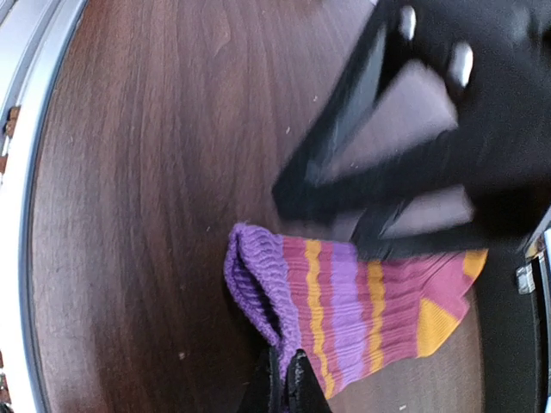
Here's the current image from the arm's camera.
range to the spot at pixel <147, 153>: 12.0 centimeters.
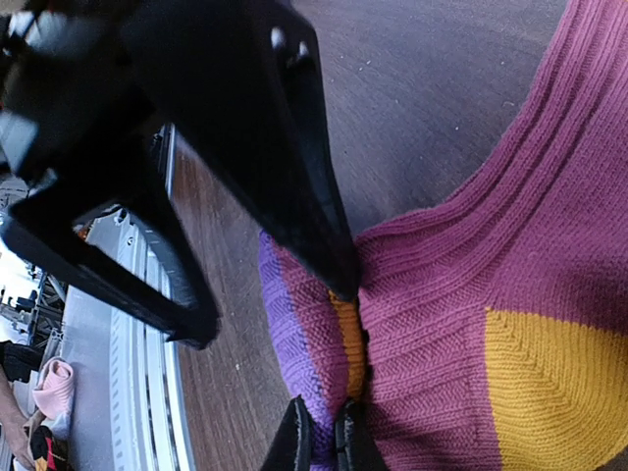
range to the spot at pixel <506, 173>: 8.4 centimeters.
